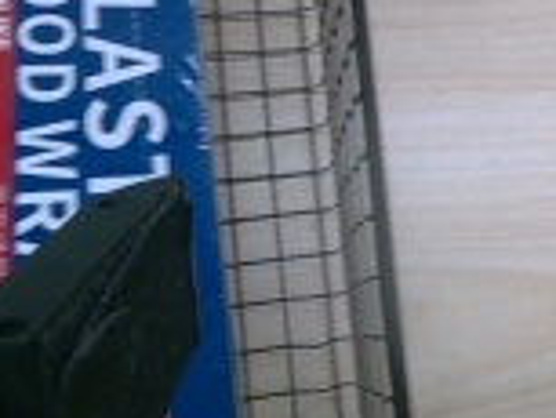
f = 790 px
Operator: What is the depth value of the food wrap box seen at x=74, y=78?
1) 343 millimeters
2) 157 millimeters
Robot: 2) 157 millimeters
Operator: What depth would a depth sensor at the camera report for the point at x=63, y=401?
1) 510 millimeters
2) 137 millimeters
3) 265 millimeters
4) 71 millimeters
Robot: 4) 71 millimeters
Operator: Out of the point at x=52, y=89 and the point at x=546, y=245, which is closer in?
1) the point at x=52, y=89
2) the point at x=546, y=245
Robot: 1) the point at x=52, y=89
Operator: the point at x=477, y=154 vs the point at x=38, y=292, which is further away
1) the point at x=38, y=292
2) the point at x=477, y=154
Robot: 2) the point at x=477, y=154
